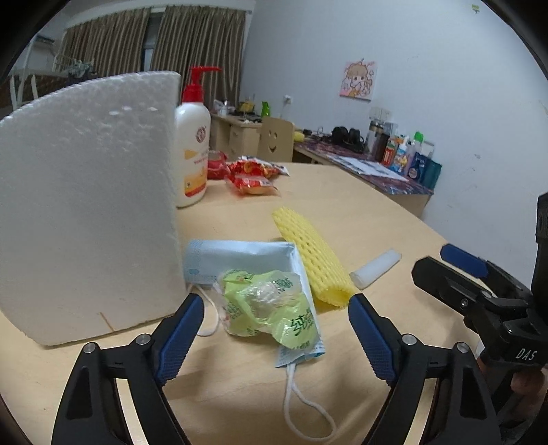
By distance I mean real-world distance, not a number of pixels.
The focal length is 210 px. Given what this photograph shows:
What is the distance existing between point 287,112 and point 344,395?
219.5 cm

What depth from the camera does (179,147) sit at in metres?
0.227

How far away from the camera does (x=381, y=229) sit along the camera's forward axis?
33.0 centimetres

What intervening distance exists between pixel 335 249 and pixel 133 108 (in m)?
0.248

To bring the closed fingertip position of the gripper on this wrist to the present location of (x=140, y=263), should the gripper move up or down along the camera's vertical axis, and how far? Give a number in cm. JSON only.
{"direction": "up", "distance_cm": 2.0}

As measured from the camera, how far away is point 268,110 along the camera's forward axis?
2.106 metres

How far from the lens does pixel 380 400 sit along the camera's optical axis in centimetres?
10.6

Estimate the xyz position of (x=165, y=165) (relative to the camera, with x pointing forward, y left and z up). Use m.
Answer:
(0.085, 0.051, 0.034)

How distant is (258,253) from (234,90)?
3.681 m

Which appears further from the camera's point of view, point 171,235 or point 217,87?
point 217,87

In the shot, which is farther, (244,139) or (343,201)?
(244,139)

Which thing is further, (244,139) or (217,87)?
(217,87)

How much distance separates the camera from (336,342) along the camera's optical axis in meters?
0.150

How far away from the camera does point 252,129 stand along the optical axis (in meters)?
1.451

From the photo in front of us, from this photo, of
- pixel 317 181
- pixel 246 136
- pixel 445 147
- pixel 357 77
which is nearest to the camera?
pixel 317 181

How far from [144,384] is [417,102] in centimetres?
134.0

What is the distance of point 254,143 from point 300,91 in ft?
2.413

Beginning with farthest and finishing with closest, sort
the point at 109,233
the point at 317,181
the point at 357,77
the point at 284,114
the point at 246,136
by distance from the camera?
the point at 284,114 → the point at 246,136 → the point at 357,77 → the point at 317,181 → the point at 109,233

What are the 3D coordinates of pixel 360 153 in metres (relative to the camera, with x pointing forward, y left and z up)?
(1.037, -0.472, 0.468)

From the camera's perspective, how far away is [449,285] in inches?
2.97

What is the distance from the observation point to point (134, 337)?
0.119 metres

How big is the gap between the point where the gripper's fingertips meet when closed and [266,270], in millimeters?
29

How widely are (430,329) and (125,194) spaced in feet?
0.908

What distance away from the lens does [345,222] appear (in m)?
0.324

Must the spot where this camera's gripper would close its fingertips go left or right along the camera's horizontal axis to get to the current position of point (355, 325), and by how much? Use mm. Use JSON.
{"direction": "right", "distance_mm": 43}

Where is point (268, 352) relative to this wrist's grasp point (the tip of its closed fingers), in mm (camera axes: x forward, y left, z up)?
(6, 4, -47)

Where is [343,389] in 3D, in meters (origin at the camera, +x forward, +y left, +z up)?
(0.116, -0.048, -0.108)
